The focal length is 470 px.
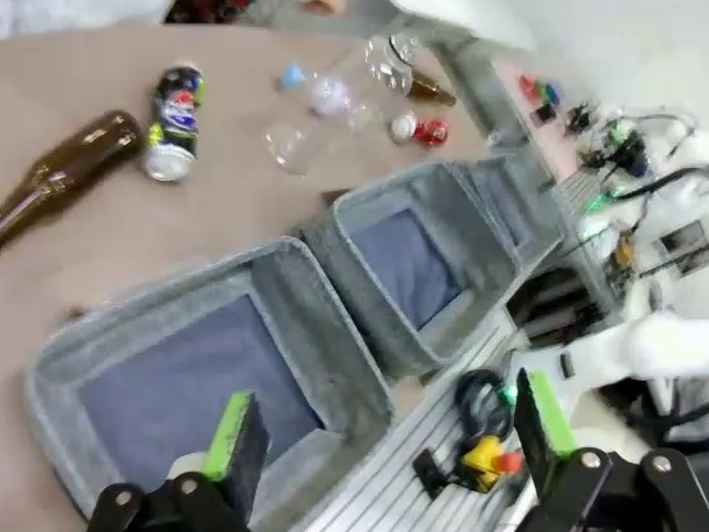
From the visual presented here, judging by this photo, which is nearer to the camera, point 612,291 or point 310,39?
point 310,39

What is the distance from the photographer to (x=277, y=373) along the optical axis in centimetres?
46.6

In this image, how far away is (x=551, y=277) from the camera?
92.23 inches

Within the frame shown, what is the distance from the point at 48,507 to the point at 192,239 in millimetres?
295

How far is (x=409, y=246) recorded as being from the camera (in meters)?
0.690

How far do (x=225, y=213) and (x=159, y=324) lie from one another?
156 mm

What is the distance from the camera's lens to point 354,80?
462mm

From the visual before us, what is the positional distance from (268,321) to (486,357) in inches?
24.88

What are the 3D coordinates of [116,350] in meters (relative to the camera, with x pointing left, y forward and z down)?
(0.204, 0.358, 0.072)

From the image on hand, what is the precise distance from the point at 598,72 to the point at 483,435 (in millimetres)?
2721

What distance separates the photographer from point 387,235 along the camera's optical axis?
0.665 meters

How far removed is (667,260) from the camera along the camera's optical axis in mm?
2206

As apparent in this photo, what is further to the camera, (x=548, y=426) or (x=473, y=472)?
(x=473, y=472)

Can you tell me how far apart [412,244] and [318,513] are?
0.440m

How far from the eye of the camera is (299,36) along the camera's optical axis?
2.345 feet

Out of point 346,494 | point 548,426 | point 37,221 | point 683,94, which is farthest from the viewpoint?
point 683,94

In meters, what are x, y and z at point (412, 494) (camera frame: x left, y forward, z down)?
(-0.093, 0.701, 0.377)

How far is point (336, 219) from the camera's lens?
0.487 m

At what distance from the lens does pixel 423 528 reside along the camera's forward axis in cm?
68.9

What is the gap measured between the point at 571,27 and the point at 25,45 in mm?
3092

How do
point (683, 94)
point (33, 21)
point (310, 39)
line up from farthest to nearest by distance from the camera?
point (683, 94)
point (310, 39)
point (33, 21)

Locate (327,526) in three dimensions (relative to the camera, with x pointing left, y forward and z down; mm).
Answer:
(40, 582, 364)

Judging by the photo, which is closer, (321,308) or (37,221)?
(37,221)
